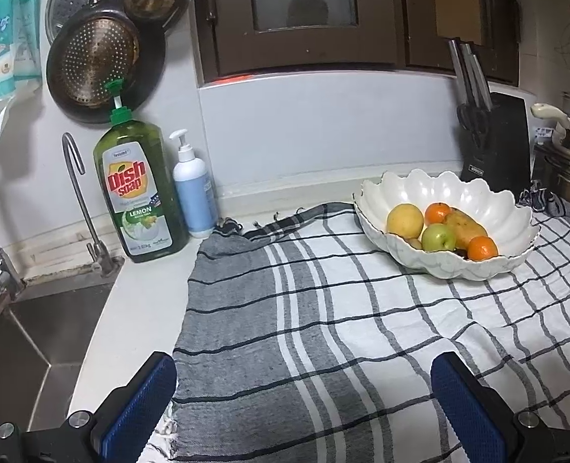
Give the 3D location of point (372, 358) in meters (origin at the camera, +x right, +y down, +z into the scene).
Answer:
(0.085, 0.123, 0.275)

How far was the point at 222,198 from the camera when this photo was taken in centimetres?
56.6

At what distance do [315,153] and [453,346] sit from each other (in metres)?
0.41

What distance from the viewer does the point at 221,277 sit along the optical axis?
418 millimetres

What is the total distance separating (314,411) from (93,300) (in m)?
0.41

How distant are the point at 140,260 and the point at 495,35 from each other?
935mm

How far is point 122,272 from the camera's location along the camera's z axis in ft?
1.54

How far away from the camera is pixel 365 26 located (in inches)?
18.61

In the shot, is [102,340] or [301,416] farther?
[102,340]

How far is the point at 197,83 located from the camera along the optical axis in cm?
47.6

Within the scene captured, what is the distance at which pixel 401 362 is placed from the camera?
0.867 ft

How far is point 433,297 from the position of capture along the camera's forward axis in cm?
33.7

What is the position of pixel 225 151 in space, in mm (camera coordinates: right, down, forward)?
(-107, -144, 538)

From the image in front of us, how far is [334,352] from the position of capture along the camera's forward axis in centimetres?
28.5

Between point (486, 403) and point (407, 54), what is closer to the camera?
point (486, 403)

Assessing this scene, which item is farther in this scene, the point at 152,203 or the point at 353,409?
the point at 152,203

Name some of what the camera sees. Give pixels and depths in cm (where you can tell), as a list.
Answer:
- pump bottle (190,190): 48.3 cm
- green dish soap bottle (138,186): 42.5 cm
- sink (5,352)

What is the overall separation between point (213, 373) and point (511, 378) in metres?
0.30
